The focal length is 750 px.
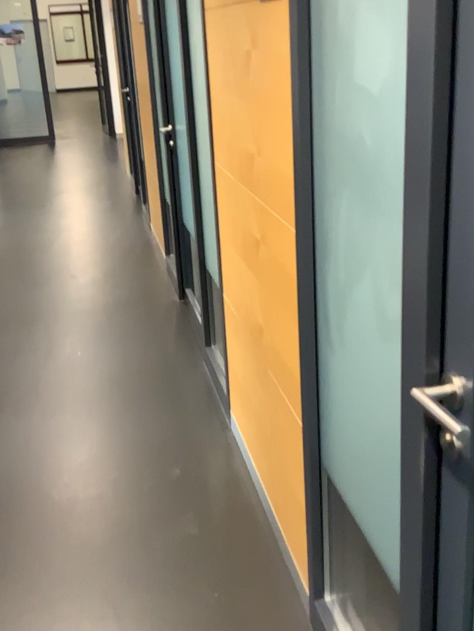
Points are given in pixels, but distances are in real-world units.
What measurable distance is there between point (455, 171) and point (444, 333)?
23cm

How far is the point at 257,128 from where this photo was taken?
6.34 feet

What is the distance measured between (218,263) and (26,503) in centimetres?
105

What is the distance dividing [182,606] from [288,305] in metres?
0.90

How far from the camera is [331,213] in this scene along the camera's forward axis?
4.95 feet

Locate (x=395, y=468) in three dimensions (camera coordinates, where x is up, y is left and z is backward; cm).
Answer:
(-26, -27, -131)

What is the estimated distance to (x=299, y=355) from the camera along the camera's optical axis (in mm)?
1841

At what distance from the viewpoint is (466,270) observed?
99 cm

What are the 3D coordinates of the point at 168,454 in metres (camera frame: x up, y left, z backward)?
(-0.52, 0.26, -2.84)

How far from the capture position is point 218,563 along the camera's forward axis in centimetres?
226

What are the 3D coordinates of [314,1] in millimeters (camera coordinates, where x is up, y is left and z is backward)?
(587, -144, -1375)

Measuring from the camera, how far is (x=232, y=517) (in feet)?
8.06

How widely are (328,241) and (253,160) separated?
1.83 ft

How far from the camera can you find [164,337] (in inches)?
153

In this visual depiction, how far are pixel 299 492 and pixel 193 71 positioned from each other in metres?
1.68

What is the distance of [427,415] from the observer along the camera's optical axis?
44.0 inches

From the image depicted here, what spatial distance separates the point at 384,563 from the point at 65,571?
1189 millimetres

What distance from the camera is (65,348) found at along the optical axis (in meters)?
3.82
